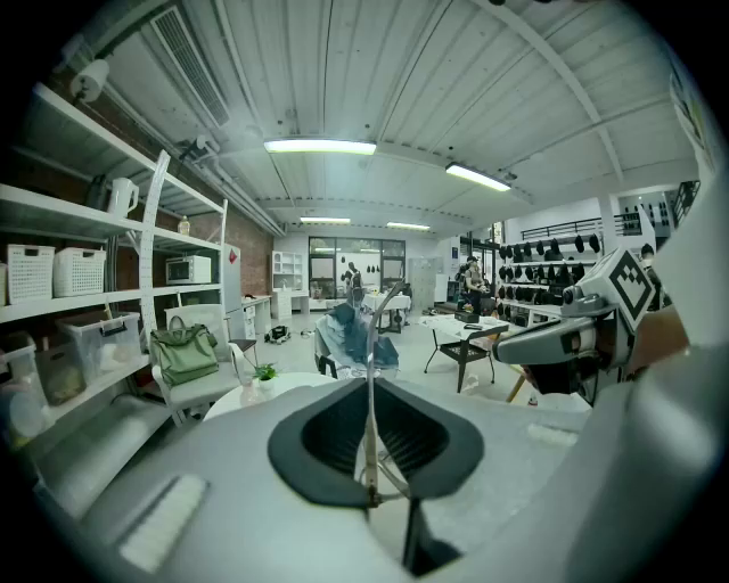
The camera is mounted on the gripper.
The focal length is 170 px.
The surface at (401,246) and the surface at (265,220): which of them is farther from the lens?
the surface at (401,246)

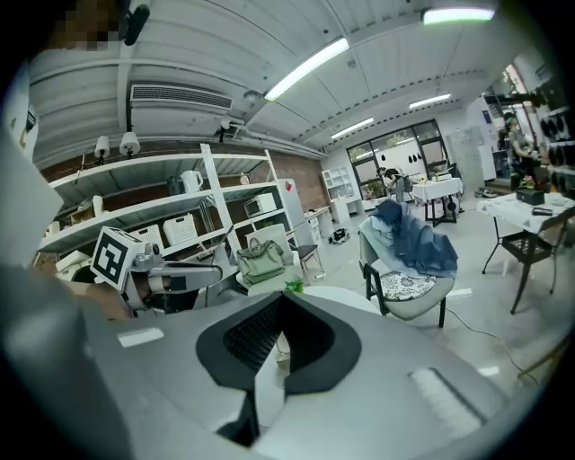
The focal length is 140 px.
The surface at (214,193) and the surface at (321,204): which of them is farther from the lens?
the surface at (321,204)

